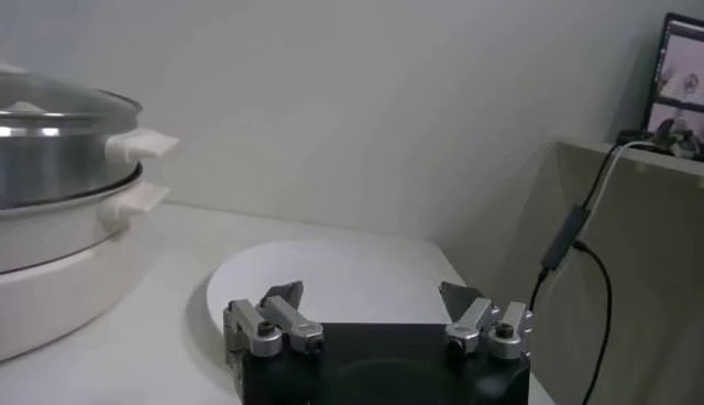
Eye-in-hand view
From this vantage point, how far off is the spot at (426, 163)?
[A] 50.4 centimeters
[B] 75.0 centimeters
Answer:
B
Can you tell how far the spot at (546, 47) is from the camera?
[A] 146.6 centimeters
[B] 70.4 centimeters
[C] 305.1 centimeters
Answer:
B
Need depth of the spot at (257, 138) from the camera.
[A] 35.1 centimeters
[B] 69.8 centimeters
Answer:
B
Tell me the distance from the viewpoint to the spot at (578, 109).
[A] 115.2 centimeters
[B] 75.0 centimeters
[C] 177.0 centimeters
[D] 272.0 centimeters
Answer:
B
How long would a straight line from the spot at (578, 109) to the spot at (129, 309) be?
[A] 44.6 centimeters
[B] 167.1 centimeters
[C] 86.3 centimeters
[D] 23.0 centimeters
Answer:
C
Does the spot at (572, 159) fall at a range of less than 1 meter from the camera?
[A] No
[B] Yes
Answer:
B
